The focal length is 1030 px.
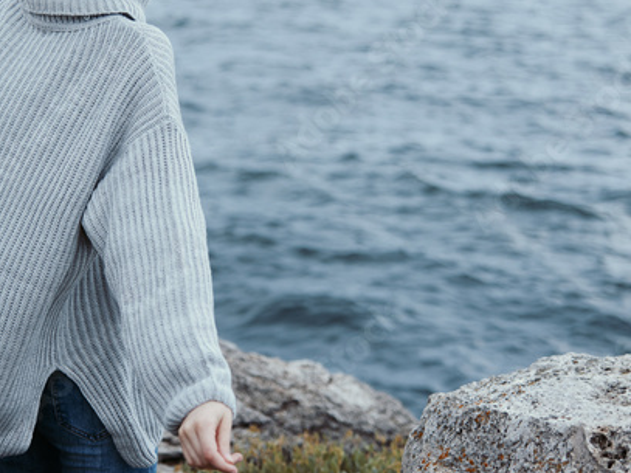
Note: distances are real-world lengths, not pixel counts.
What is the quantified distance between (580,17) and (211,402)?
37432 millimetres

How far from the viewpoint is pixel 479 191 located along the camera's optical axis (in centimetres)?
1800

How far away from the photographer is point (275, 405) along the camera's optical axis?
22.6 feet

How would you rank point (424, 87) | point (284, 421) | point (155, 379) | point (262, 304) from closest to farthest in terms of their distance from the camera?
1. point (155, 379)
2. point (284, 421)
3. point (262, 304)
4. point (424, 87)

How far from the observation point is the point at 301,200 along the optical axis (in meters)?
17.4

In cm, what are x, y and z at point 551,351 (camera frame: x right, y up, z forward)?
(262, -126, 1224)

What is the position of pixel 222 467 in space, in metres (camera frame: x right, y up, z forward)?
(-0.19, -0.46, 2.13)

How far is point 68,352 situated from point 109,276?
30 centimetres

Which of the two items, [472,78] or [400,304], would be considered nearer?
[400,304]

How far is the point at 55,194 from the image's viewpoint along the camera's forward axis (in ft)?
8.26

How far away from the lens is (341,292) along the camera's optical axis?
13.9m

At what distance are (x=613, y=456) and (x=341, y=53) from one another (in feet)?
92.0

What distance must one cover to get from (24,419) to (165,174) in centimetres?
73

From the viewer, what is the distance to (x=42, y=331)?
2.58 meters

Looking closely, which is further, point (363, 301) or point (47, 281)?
point (363, 301)

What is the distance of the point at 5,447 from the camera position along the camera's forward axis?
2618 millimetres

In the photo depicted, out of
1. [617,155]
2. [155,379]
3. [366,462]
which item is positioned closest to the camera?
[155,379]

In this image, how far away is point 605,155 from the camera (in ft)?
65.6

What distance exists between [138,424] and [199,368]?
451 millimetres

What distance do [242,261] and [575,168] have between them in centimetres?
741

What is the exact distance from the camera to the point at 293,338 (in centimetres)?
1268

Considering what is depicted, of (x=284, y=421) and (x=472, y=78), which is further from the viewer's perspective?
(x=472, y=78)

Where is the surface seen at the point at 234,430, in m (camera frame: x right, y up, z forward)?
(-0.50, -1.16, 6.38)
